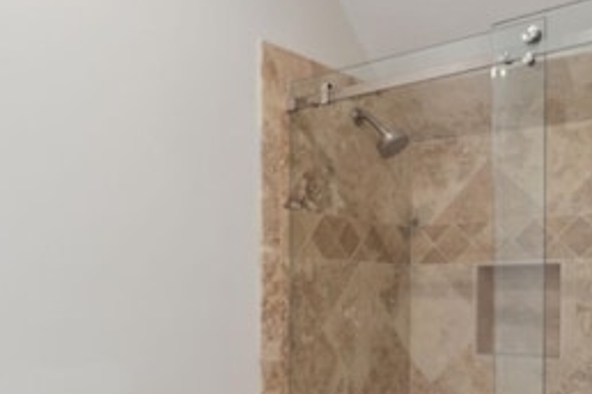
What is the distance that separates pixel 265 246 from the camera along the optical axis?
2035 millimetres

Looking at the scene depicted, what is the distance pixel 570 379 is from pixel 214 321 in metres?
1.17

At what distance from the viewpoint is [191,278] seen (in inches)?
70.0

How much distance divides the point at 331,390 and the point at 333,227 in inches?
20.8

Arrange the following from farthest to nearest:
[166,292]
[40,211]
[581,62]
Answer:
[581,62], [166,292], [40,211]

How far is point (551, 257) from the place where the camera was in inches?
91.4

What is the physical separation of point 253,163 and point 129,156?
0.47 m

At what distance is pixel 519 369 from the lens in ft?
6.97

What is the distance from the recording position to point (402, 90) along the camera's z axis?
232 centimetres

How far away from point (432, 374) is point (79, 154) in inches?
61.6

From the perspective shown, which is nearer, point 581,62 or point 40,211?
point 40,211

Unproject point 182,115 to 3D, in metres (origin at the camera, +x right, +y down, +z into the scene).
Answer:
(-0.29, -0.20, 1.82)

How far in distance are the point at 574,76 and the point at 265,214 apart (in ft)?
3.11

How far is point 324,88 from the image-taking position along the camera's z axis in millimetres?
2239

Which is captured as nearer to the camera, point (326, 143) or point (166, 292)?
point (166, 292)

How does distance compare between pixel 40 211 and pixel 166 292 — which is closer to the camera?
pixel 40 211

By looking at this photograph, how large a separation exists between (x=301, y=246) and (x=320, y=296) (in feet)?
0.59

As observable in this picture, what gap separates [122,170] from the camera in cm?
164

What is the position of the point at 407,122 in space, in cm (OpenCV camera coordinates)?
(35, -23, 242)

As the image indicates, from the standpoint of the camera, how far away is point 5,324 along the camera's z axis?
4.36 feet

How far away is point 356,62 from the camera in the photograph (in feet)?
8.46

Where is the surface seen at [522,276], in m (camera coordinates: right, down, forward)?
(0.71, 0.26, 2.30)

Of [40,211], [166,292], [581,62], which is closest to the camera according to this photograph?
[40,211]
